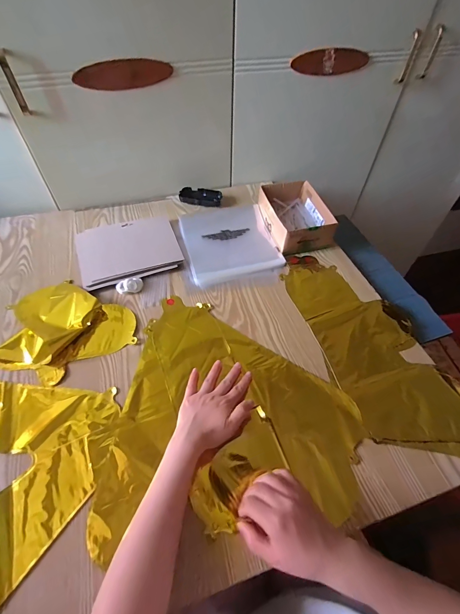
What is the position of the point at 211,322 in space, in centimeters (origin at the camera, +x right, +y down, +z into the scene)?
(-3.5, 2.9, 57.3)

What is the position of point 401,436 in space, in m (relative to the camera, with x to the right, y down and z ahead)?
(0.259, 0.195, 0.456)

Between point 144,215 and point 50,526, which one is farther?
point 144,215

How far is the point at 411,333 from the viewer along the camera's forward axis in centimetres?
58.1

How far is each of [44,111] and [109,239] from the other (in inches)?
10.67

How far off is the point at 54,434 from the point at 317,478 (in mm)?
386

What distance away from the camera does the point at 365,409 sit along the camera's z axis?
1.565 ft

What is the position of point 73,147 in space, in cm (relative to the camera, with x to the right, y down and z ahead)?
(-34.8, -35.5, 67.2)

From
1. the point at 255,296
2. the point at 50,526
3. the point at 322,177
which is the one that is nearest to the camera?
the point at 50,526

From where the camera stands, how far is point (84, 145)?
679mm

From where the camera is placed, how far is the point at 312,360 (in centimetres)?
53.4

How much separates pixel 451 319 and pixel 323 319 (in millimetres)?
666

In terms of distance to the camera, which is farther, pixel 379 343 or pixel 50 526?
pixel 379 343

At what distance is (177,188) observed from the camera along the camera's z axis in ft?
2.723

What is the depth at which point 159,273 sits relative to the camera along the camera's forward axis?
64.8 centimetres

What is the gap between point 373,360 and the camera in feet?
1.737

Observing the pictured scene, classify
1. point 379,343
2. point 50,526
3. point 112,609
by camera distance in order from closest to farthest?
point 112,609
point 50,526
point 379,343

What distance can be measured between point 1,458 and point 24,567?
141 mm

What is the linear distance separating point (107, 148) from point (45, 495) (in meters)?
0.688

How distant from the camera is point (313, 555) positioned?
310 mm

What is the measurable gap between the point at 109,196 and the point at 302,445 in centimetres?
72.5

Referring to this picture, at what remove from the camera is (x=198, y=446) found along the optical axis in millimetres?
387
